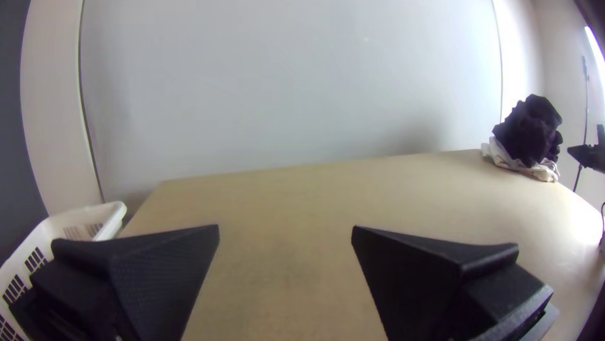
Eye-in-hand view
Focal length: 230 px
[INFO] range delta pixel x=93, y=194 minus pixel x=262, y=276: 14.5 inches
[INFO] spatial distance pixel x=281, y=15 to pixel x=143, y=183: 26.5 inches
[INFO] closer one (pixel x=143, y=183, pixel x=281, y=15): pixel x=281, y=15
